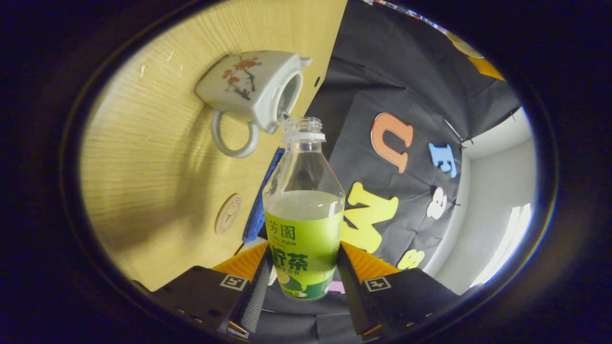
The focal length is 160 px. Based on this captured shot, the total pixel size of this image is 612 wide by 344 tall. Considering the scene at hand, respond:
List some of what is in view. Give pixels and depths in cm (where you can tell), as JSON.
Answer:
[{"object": "round coaster", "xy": [227, 213]}, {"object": "green-labelled water bottle", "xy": [303, 215]}, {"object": "white teapot", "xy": [254, 88], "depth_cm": 6.9}]

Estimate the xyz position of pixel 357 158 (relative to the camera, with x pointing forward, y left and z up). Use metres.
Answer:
(0.738, -0.252, 0.096)

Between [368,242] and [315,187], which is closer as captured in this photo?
[315,187]

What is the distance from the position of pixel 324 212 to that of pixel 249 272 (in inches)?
2.77

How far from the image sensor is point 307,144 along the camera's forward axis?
102 millimetres

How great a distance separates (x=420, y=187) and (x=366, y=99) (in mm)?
728

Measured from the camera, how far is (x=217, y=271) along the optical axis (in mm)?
65

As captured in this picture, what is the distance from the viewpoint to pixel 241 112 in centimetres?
8.1

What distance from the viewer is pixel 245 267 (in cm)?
8.3

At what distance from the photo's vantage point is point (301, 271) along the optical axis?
9.8cm

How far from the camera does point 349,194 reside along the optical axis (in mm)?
723

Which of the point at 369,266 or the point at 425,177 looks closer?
the point at 369,266

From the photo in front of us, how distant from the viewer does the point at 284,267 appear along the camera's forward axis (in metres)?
0.102

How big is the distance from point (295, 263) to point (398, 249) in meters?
1.004

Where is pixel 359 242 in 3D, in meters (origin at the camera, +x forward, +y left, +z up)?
(0.716, -0.276, -0.405)

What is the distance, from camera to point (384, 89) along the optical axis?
79.2 centimetres

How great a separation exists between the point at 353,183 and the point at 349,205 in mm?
127
